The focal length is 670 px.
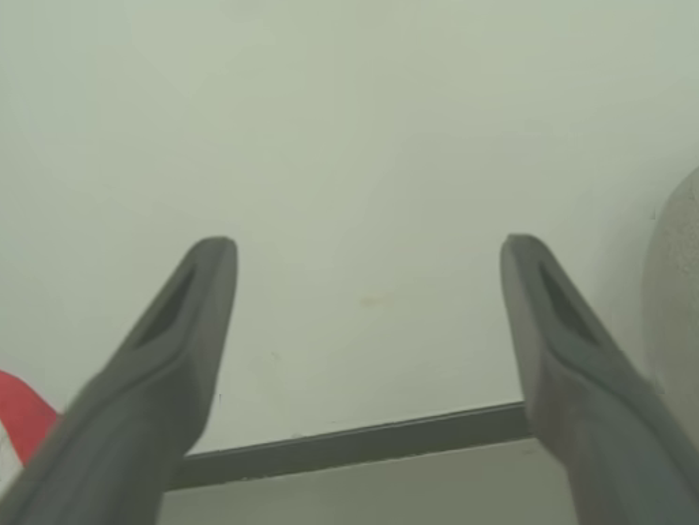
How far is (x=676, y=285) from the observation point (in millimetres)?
405

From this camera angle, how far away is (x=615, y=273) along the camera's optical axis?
0.589m

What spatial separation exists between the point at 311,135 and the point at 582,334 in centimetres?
49.3

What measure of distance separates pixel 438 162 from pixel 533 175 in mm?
81

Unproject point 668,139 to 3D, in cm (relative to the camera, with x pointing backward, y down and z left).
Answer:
(-51.0, -9.7, -25.4)

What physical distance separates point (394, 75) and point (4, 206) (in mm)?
403

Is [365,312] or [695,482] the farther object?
[365,312]

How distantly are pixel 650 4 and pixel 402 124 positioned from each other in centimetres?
20.9

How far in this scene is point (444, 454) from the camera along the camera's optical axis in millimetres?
735

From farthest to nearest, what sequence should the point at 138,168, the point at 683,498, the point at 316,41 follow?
the point at 138,168 > the point at 316,41 > the point at 683,498

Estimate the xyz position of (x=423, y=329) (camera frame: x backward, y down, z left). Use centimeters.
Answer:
(-66.0, 6.4, -7.2)

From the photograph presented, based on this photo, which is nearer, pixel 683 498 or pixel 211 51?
pixel 683 498

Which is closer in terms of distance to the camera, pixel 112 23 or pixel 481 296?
pixel 112 23

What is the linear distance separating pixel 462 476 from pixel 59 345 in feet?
1.474

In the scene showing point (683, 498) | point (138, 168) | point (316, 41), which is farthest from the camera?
point (138, 168)

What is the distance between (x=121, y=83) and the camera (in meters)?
0.564

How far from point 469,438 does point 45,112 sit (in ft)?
1.715

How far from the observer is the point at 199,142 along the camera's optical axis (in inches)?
22.99

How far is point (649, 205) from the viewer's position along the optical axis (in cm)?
54.6

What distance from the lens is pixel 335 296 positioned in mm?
655

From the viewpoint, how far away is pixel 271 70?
534mm

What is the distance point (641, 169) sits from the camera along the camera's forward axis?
528 millimetres

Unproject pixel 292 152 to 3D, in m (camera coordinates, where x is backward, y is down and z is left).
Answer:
(-0.574, -0.095, 0.049)
